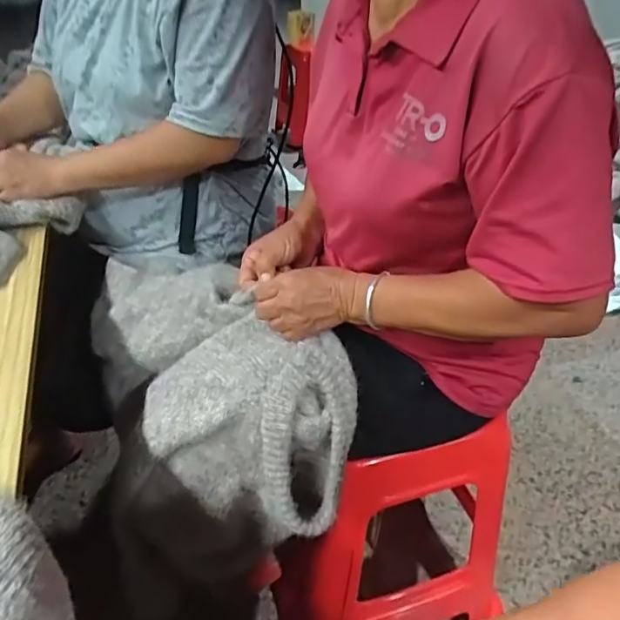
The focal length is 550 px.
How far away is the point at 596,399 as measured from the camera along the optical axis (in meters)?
1.47

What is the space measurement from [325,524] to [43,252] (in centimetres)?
48.0

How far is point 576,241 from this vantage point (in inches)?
17.90

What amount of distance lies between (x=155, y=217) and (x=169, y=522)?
1.470ft

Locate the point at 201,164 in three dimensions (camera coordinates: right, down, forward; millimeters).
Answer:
(-156, -209, 795)

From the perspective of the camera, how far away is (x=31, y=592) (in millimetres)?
360

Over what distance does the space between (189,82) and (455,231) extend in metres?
0.41

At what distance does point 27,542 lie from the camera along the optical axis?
0.38 meters

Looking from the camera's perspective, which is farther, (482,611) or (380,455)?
(482,611)

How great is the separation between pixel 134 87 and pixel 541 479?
1.15 meters

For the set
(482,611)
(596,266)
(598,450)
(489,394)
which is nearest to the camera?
(596,266)

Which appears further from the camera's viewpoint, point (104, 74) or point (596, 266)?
point (104, 74)

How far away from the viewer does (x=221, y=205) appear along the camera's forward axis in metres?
0.86

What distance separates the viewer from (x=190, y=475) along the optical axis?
0.61 metres

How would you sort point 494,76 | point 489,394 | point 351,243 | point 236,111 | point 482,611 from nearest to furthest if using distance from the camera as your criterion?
point 494,76
point 351,243
point 489,394
point 236,111
point 482,611

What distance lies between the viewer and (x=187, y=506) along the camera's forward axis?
62.5 cm

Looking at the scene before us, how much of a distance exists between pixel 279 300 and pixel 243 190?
34.7 cm

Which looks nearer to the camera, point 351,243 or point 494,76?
point 494,76

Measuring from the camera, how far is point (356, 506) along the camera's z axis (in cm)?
75.6

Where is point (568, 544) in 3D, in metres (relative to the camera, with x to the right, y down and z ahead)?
(0.529, 0.480, 1.134)

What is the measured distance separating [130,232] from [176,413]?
0.36 m

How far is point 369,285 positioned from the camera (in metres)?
0.60

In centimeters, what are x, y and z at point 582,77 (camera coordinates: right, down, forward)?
(21.1, -18.0, 42.7)
